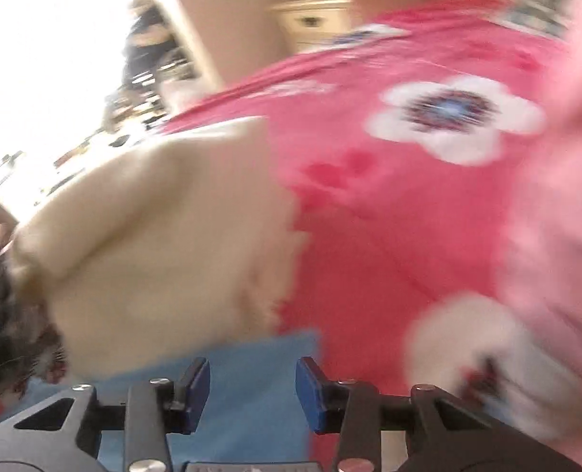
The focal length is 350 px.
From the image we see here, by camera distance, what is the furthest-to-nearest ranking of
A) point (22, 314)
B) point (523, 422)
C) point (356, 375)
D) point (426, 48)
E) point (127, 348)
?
point (426, 48)
point (22, 314)
point (127, 348)
point (356, 375)
point (523, 422)

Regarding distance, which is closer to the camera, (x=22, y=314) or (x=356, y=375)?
(x=356, y=375)

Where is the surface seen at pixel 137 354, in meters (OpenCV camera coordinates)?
(-0.126, 0.096, 0.265)

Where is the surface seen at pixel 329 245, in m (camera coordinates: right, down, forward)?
(0.032, 0.007, 0.296)

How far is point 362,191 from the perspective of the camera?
331mm

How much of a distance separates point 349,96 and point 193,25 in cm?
127.1

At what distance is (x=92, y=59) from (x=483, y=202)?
2195 millimetres

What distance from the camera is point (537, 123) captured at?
32.2 centimetres

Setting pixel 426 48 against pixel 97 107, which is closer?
pixel 426 48

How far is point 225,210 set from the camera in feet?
0.998

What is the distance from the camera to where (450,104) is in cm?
40.0

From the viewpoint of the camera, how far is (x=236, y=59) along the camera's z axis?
4.943ft

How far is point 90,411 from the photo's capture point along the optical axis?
6.8 cm

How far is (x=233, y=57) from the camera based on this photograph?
149.9 cm

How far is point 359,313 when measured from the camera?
239mm

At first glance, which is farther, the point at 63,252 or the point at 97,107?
the point at 97,107

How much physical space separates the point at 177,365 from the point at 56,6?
2258 mm

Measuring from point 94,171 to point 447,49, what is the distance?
59.9 centimetres

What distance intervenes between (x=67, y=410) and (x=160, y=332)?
210 mm

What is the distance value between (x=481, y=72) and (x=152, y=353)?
1.846ft

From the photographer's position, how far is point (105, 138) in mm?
2033

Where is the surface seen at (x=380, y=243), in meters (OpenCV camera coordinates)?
(0.071, 0.005, 0.279)

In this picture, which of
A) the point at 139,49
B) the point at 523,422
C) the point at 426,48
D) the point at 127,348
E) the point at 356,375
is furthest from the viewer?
the point at 139,49
